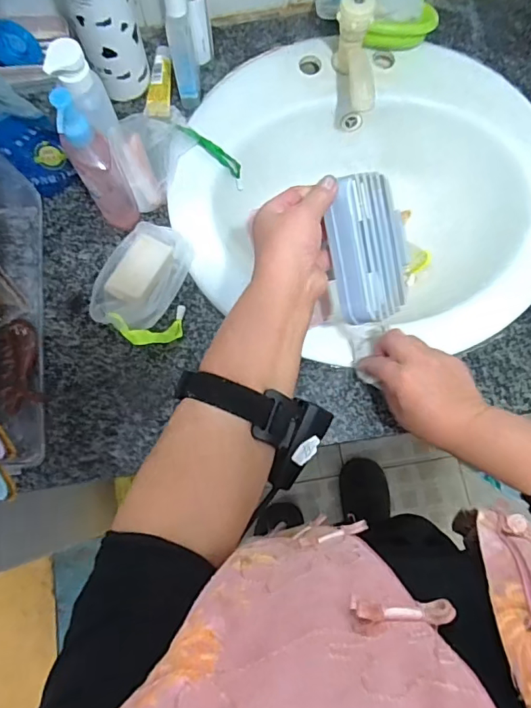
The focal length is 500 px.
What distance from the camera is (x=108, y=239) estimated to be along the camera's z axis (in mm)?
602

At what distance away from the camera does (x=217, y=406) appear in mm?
328

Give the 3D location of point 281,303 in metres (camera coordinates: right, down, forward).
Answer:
(0.012, -0.037, 0.360)

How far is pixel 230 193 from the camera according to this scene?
0.64 m

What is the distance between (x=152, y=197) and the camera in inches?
23.49

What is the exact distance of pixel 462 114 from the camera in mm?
633

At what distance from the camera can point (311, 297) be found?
1.236 feet

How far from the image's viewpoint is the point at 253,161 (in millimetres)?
645

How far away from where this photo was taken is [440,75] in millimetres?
646

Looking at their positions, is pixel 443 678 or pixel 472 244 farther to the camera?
pixel 472 244

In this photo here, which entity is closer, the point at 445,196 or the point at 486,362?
the point at 486,362

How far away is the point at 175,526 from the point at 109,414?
285 millimetres

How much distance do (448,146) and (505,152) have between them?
0.236 feet

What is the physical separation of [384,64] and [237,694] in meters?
0.73

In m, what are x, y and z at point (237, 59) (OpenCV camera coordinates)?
(-0.038, -0.401, 0.674)

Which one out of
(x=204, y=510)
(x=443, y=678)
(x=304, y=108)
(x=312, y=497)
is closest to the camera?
(x=443, y=678)

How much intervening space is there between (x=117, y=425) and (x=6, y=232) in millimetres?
272

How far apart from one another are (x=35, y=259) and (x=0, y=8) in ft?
1.04

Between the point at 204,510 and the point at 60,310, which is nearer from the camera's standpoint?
the point at 204,510

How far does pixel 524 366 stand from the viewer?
0.57 m

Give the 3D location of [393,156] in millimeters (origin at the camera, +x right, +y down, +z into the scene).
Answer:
(179, -276, 693)

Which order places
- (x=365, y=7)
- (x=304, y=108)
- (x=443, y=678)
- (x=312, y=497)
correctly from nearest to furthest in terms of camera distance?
(x=443, y=678) < (x=365, y=7) < (x=304, y=108) < (x=312, y=497)

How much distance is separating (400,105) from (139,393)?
0.51 meters
